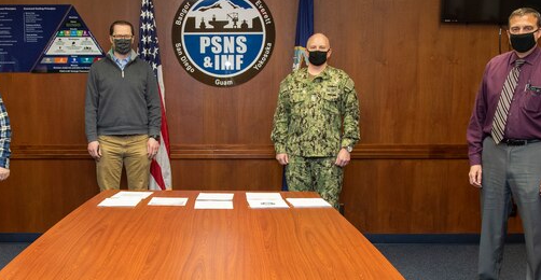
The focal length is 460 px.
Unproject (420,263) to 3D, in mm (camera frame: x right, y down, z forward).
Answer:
(1109, 914, 3566)

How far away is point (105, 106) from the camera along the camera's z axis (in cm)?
322

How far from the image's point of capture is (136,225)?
1.70 m

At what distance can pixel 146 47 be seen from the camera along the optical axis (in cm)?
353

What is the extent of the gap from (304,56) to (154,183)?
1.55 metres

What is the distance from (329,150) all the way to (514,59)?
45.2 inches

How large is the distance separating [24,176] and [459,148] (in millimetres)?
3644

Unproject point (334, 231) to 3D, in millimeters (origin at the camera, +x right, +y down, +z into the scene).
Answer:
(229, 329, 1709)

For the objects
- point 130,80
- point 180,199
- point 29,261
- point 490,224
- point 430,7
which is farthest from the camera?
point 430,7

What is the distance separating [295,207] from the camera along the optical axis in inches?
80.4

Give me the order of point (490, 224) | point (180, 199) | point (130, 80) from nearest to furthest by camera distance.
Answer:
point (180, 199), point (490, 224), point (130, 80)

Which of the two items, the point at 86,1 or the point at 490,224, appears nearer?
the point at 490,224

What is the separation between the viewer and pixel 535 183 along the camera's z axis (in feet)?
8.26

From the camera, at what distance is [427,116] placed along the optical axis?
3938 mm

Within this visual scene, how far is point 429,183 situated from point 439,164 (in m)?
0.18

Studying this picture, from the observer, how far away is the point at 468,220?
13.4 ft

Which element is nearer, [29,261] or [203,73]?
[29,261]

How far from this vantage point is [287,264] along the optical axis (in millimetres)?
1367

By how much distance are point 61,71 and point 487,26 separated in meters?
3.49

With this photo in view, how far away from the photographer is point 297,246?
1.53 meters

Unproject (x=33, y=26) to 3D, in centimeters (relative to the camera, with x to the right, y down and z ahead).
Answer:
(-191, -92, 354)

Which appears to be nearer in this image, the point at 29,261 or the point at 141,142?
the point at 29,261

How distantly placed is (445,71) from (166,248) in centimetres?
315
